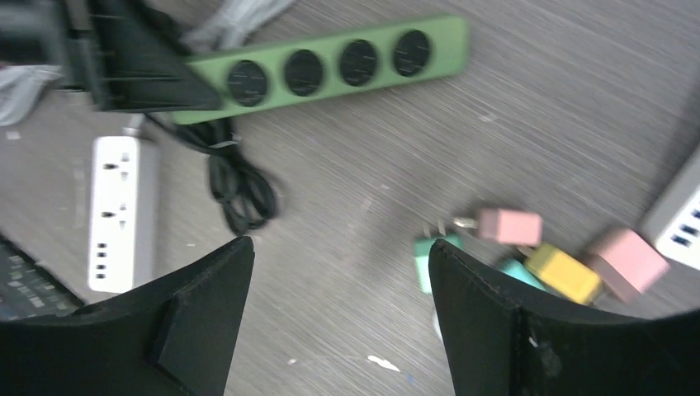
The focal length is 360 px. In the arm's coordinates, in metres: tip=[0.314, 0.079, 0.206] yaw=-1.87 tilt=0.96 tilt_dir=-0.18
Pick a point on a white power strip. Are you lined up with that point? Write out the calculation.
White power strip: at (115, 214)
Spot straight below the gripper: (375, 236)
Error right in the image ≈ -0.260 m
Error up in the image ≈ 0.021 m
Image right, in the arm's axes = (cos(yaw), sin(yaw)) = (cos(-1.87), sin(-1.87)) = (-0.295, -0.956)
Image up, in the arm's axes = (-sin(yaw), cos(yaw)) = (0.956, -0.295)
Move = error right × image right + error up × image up = -0.260 × (-0.295, -0.956) + 0.021 × (0.956, -0.295) = (0.097, 0.242) m
New position = tip + move = (0.314, 0.079) + (0.097, 0.242) = (0.411, 0.321) m
Distance to move = √(0.097² + 0.242²) = 0.261 m
Lined up (within 0.02 m)? 0.261 ≥ 0.02, so no
